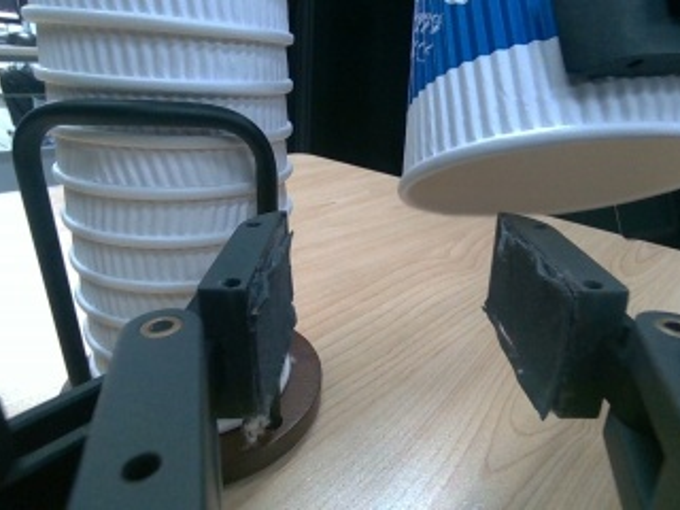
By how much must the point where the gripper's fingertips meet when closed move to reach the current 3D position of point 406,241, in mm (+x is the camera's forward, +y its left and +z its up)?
(283, -42, 14)

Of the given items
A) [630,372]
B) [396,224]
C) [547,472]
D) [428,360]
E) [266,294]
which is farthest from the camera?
[396,224]

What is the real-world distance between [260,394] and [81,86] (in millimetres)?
98

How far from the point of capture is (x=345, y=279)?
324 millimetres

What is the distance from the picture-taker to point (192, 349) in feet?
0.243

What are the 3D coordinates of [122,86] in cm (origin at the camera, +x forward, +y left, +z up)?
(12.3, 5.7, 4.4)

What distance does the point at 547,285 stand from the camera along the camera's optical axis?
0.083 m

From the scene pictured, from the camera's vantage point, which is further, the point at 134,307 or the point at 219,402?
the point at 134,307

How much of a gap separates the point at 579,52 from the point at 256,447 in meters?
0.158

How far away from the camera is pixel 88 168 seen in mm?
137

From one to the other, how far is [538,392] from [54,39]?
0.148 metres

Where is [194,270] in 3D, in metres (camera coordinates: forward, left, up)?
(0.148, 0.046, -0.005)

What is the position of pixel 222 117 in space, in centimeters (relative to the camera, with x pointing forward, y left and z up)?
(12.7, 3.2, 3.7)

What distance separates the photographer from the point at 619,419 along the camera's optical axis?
71mm

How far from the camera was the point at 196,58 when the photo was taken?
12.5cm

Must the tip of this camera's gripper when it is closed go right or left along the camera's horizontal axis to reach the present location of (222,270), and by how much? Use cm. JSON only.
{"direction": "left", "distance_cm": 3.8}

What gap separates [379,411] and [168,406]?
0.509 feet

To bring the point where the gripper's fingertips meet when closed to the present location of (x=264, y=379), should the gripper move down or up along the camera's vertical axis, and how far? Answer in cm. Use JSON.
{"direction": "down", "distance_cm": 2.2}

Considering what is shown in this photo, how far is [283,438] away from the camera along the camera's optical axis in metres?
0.177

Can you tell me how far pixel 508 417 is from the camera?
0.664ft

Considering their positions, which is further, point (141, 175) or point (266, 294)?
point (141, 175)

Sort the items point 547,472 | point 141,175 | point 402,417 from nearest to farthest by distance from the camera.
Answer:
1. point 141,175
2. point 547,472
3. point 402,417

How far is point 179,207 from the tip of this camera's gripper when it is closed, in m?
0.071

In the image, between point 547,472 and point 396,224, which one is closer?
point 547,472

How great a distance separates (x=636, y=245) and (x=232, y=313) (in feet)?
1.429

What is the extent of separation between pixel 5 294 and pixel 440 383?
0.856 feet

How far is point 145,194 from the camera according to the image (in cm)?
13.6
